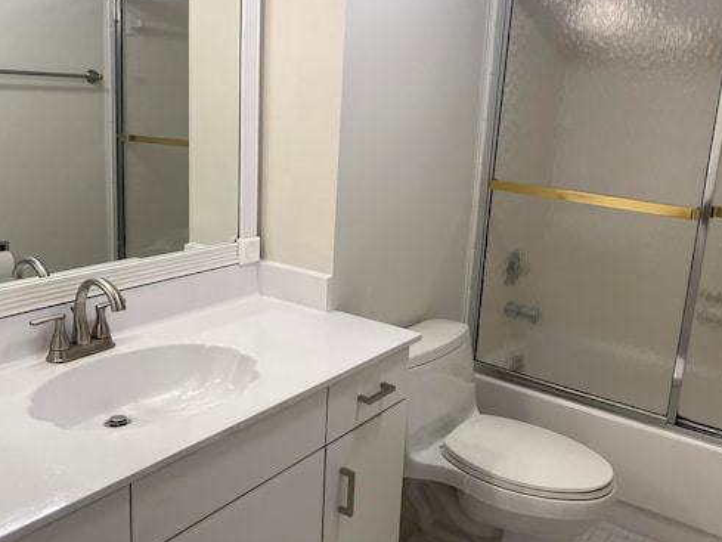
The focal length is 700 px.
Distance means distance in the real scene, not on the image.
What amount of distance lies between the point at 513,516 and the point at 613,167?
51.7 inches

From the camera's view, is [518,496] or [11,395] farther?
[518,496]

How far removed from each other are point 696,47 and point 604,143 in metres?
0.46

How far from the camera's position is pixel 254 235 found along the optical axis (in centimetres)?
199

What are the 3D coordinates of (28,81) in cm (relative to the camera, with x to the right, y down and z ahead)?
(-68, -39, 144)

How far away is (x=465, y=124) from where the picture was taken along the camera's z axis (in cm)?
237

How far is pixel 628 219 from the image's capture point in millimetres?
2347

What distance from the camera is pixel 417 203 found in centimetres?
219

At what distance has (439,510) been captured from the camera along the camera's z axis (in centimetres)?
223

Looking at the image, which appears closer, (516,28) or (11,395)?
(11,395)

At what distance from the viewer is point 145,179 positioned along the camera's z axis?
67.9 inches

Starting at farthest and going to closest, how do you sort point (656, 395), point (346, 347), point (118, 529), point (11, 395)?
point (656, 395), point (346, 347), point (11, 395), point (118, 529)

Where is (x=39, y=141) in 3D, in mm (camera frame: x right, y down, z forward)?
(-686, -277, 1494)

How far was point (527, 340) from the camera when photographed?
263cm

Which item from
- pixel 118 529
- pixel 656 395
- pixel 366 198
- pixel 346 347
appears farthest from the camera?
pixel 656 395

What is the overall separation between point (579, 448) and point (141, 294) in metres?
1.31

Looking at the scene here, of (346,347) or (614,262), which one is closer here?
(346,347)

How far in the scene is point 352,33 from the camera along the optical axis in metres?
1.76

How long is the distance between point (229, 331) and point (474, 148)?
47.1 inches

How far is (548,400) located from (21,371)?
1750 millimetres

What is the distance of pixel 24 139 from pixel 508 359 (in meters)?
1.84

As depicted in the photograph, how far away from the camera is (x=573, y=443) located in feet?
6.84

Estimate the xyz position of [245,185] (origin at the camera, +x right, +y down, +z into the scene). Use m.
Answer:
(-0.32, -0.24, 1.94)
